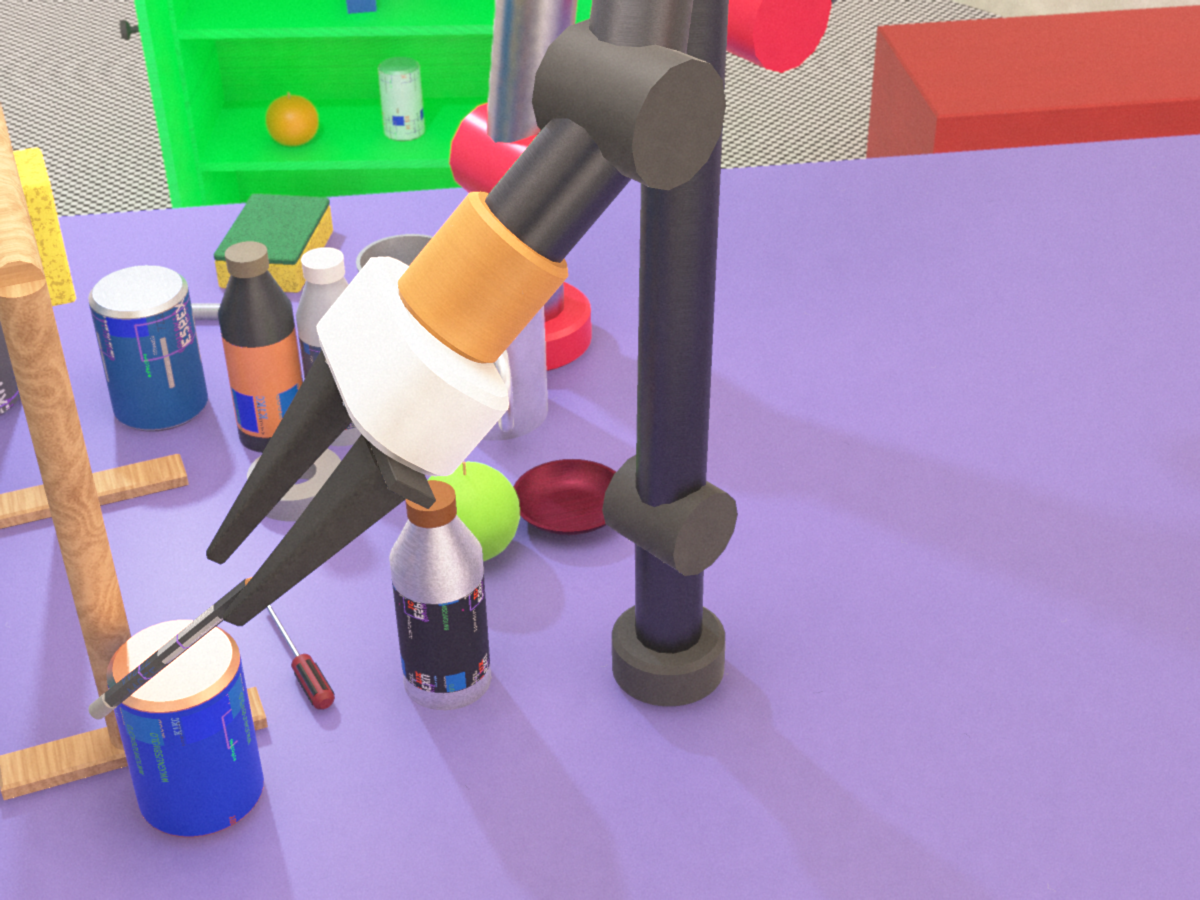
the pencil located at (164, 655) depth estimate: 80 centimeters
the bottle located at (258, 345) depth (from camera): 124 centimeters
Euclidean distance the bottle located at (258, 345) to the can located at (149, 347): 9 centimeters
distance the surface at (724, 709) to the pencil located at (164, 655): 40 centimeters
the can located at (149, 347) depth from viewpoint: 128 centimeters
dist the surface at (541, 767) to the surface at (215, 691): 21 centimeters
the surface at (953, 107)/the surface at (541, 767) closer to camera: the surface at (541, 767)
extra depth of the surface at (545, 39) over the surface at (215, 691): 31 centimeters
